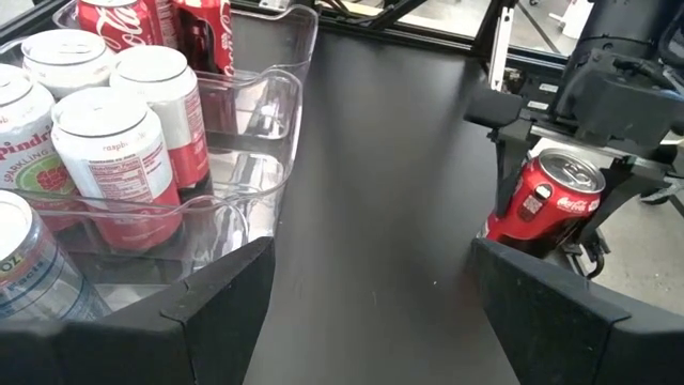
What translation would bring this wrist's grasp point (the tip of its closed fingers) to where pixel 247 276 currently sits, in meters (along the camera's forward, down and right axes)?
(-0.027, 0.000, -0.033)

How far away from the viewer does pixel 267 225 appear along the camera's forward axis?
0.34m

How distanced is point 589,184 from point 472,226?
139mm

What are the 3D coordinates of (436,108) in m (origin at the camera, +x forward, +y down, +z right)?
(0.551, -0.139, 0.146)

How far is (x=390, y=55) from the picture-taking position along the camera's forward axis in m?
0.65

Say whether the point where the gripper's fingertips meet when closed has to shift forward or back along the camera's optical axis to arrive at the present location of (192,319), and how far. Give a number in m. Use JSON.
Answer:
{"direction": "back", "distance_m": 0.050}

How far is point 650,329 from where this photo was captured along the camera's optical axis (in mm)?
56

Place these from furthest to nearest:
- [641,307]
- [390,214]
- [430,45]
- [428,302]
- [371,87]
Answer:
[430,45], [371,87], [390,214], [428,302], [641,307]

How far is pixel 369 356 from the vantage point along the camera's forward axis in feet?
0.91

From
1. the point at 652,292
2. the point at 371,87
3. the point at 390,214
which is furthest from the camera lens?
the point at 652,292

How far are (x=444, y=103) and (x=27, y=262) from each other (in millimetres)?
542

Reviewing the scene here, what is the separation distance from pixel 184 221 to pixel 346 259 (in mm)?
157

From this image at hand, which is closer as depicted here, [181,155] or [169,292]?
[169,292]

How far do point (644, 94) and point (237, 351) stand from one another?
261 mm

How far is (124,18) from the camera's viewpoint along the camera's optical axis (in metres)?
0.36

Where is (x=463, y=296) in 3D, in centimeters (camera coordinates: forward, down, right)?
(33.1, 9.7, 11.3)

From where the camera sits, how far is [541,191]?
0.904 ft

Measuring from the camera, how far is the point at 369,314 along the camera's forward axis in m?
0.30

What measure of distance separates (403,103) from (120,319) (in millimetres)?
529

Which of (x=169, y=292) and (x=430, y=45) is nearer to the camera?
(x=169, y=292)

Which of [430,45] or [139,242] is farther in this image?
[430,45]

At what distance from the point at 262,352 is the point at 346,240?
0.431 feet

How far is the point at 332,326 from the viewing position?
0.950 ft

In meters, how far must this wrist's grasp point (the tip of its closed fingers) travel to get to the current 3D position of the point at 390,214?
0.28

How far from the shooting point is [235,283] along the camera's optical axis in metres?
0.08

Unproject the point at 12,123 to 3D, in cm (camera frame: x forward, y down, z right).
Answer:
(23.4, -4.9, -22.7)

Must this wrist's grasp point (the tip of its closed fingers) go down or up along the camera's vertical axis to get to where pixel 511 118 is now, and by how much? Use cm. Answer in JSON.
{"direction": "up", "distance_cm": 8.1}
